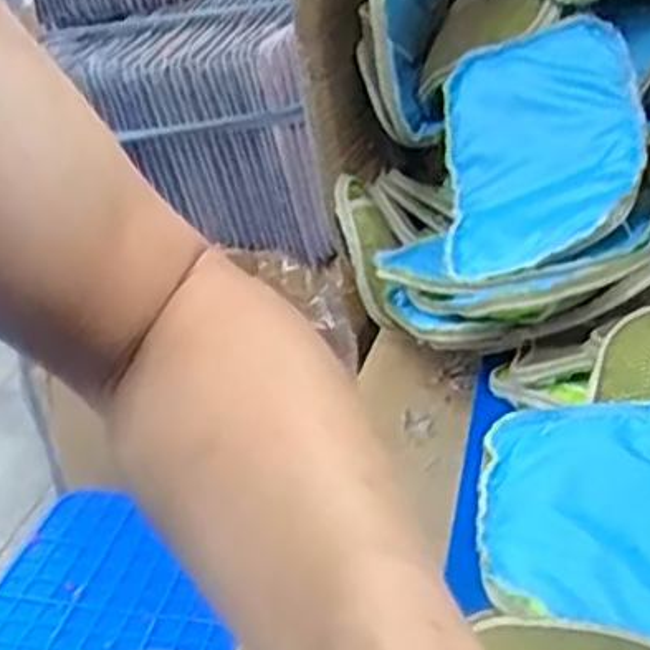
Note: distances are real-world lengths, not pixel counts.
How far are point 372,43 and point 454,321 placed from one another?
0.23 m

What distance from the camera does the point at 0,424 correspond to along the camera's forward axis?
1.93 meters

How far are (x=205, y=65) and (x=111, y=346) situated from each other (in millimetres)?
733

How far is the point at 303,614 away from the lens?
0.23 meters

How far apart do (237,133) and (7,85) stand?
71.0cm

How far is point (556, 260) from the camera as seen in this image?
0.62 m

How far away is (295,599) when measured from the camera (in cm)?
23.1

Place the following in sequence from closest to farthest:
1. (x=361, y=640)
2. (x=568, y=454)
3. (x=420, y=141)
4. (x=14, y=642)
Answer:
(x=361, y=640), (x=568, y=454), (x=420, y=141), (x=14, y=642)

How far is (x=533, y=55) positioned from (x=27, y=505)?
1.34 meters

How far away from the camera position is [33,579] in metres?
1.02

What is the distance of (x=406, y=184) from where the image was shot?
31.79 inches

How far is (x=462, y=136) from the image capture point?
0.71 meters

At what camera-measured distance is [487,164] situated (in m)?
0.70

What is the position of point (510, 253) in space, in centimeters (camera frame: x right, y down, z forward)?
(12.4, -4.7, 66.5)

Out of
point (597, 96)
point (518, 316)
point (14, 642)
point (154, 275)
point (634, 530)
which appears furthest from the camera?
point (14, 642)

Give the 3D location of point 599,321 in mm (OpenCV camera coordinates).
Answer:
(165, -2, 592)

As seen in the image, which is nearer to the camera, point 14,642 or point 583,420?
point 583,420

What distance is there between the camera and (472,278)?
650 mm

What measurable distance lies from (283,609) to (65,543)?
0.88m

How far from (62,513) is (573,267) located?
72.4 cm

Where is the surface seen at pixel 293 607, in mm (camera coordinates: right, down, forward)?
(-8, 67, 232)

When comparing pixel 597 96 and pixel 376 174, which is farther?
pixel 376 174

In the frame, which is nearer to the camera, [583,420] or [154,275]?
[154,275]
